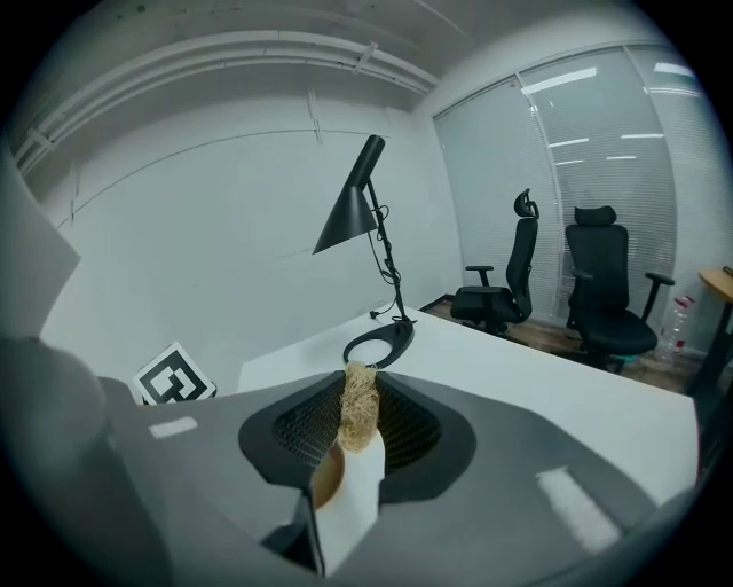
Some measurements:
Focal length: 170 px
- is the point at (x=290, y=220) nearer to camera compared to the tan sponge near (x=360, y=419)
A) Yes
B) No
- B
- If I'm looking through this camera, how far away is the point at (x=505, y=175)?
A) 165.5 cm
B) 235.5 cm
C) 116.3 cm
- C
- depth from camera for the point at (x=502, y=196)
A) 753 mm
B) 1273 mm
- B
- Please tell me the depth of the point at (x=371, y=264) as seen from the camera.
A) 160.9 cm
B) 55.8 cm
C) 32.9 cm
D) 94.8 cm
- A
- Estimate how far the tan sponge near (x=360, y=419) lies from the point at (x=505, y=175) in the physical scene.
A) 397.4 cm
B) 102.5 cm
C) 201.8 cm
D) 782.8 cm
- C
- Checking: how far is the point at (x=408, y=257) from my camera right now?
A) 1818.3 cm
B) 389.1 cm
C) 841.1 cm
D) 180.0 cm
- D
